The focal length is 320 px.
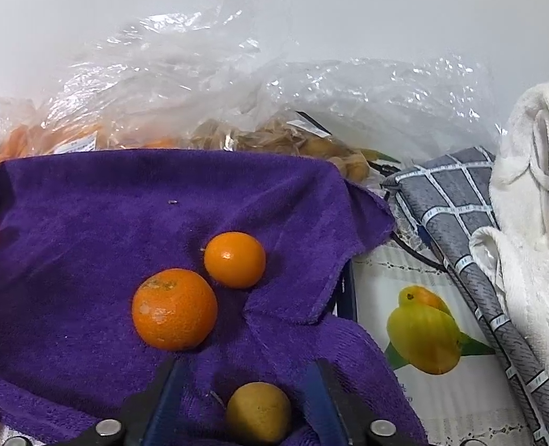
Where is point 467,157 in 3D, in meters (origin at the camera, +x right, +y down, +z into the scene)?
(0.170, -0.065, 0.248)

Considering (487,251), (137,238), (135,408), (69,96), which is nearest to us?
(135,408)

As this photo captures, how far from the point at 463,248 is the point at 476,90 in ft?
0.461

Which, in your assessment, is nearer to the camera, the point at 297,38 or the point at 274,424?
the point at 274,424

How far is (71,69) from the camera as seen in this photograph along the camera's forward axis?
29.1 centimetres

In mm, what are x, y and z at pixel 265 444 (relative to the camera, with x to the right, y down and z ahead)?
(-2, 79, 98)

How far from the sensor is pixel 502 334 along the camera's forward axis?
0.141 m

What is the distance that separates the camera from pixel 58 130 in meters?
0.262

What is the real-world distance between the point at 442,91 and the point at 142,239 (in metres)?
0.239

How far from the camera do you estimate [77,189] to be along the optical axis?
247mm

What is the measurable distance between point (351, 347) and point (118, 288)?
133 millimetres

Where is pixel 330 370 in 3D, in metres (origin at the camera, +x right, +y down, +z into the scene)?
(0.020, 0.048, 0.098)

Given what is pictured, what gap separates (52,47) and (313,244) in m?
0.387

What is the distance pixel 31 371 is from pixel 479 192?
0.326 m

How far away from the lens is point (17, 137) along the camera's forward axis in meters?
0.266

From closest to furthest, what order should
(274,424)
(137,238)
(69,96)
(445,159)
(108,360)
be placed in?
(274,424) < (108,360) < (137,238) < (445,159) < (69,96)

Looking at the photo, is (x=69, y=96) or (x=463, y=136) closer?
(x=463, y=136)

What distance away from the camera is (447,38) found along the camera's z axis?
0.262 meters

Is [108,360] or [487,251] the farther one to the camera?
[487,251]

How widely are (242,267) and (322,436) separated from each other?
99 millimetres

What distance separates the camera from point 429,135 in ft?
0.821

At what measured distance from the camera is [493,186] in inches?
8.71

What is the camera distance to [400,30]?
253mm
